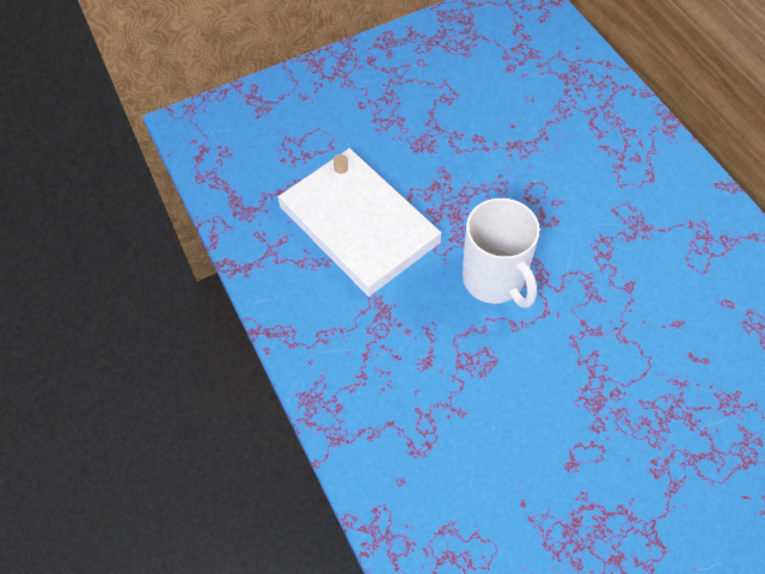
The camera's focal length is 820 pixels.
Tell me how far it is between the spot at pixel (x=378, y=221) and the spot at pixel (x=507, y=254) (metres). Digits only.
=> 0.154
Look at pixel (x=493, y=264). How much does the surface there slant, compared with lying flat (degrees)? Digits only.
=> 90
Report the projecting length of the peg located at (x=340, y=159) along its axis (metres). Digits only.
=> 0.017
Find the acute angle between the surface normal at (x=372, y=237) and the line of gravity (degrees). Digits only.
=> 0
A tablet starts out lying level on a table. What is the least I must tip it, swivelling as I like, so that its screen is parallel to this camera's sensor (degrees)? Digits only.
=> 30
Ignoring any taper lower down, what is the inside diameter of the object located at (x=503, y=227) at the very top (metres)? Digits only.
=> 0.071
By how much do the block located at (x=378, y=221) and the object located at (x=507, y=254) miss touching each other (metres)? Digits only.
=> 0.039
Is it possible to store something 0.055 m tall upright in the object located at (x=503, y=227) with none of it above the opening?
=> Yes.
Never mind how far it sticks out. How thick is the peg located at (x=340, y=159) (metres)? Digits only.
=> 0.017
